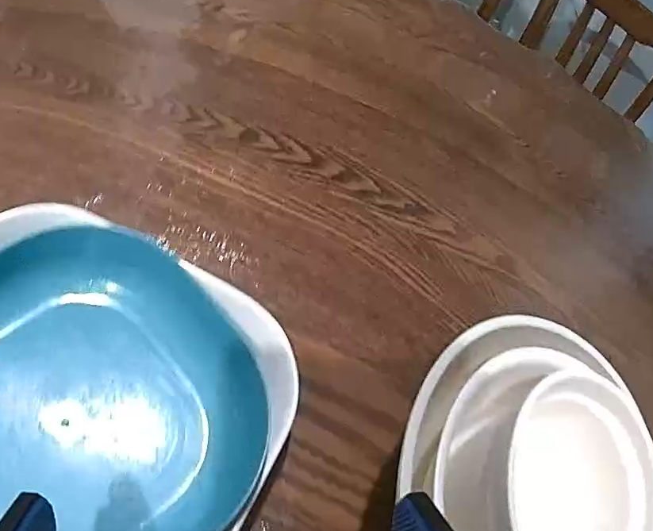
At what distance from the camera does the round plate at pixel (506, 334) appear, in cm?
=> roughly 16.8 cm
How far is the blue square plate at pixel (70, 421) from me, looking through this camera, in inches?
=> roughly 5.5 in
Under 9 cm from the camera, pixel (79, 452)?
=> no
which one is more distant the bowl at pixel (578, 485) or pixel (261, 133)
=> pixel (261, 133)
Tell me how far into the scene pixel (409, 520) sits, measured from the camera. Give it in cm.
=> roughly 9.9 cm
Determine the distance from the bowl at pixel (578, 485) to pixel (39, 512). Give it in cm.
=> roughly 16.8 cm
